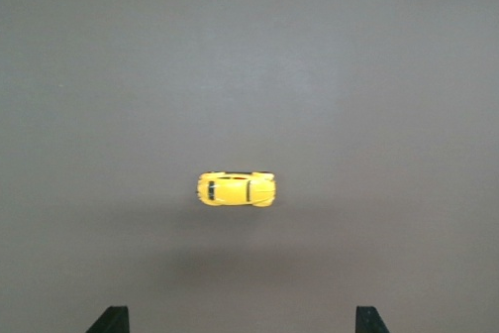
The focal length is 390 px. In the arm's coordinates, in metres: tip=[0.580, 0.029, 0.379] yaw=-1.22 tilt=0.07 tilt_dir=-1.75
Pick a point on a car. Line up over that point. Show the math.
Car: at (236, 190)
Spot straight below the gripper: (244, 183)
Error right in the image: about -0.012 m
Error up in the image: about -0.009 m
Image right, in the arm's axes = (cos(yaw), sin(yaw)) = (cos(-1.22), sin(-1.22)) = (0.344, -0.939)
Image up, in the arm's axes = (-sin(yaw), cos(yaw)) = (0.939, 0.344)
Move = error right * image right + error up * image up = -0.012 * (0.344, -0.939) + (-0.009) * (0.939, 0.344) = (-0.013, 0.008) m
Goal = tip + move = (0.580, 0.029) + (-0.013, 0.008) = (0.567, 0.037) m
Length of the move = sqrt((-0.013)^2 + 0.008^2) = 0.015 m
Lined up before moving (within 0.02 m)? 0.015 < 0.02, so yes
